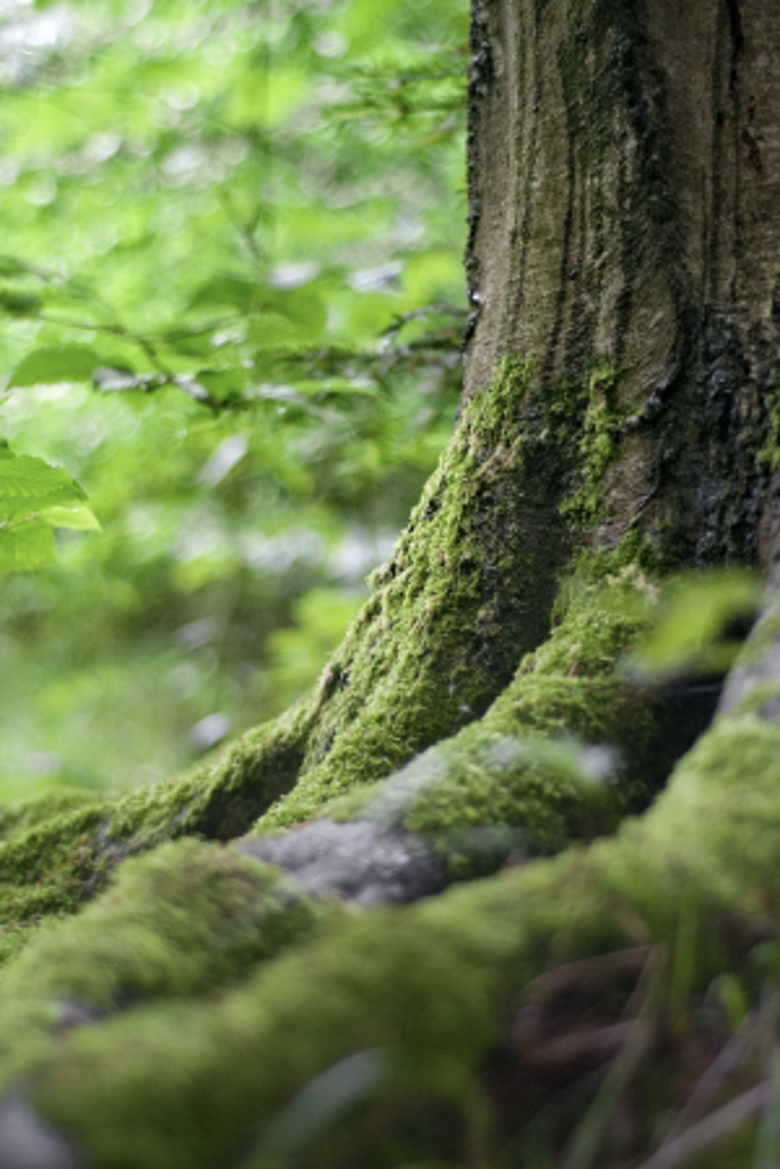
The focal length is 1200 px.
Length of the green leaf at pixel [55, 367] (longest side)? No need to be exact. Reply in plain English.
The estimate for the length of the green leaf at pixel [55, 367] is 75 mm.
